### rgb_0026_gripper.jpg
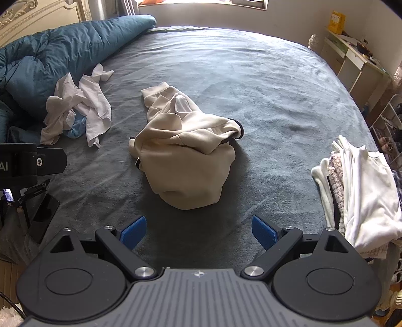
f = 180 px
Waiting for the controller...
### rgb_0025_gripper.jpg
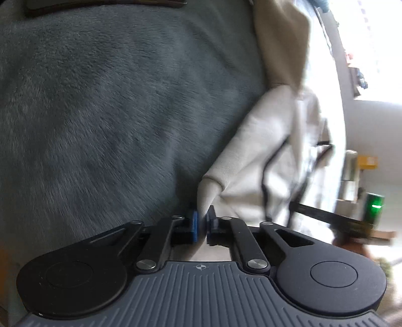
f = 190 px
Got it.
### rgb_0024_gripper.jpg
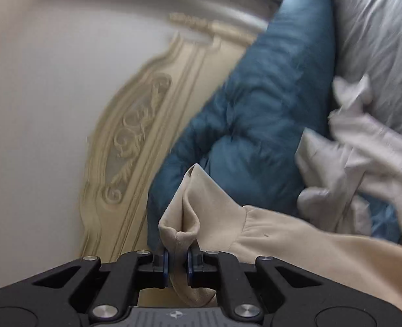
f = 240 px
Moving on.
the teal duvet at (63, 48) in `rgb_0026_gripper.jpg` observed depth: 59cm
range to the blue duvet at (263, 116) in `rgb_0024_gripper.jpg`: 66cm
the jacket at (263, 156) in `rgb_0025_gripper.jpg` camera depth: 23cm
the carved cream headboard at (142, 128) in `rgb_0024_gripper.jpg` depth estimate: 114cm
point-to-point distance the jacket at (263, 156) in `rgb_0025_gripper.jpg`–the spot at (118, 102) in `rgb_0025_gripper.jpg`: 18cm
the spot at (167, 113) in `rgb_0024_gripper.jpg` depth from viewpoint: 118cm
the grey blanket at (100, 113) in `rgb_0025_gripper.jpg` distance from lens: 11cm
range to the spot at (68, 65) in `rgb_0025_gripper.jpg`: 9cm
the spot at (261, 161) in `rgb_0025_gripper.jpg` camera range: 23cm
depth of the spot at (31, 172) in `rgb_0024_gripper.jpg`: 101cm
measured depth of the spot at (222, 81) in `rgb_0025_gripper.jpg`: 19cm
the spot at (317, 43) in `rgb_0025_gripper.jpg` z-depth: 57cm
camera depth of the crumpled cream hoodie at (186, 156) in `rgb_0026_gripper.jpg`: 41cm
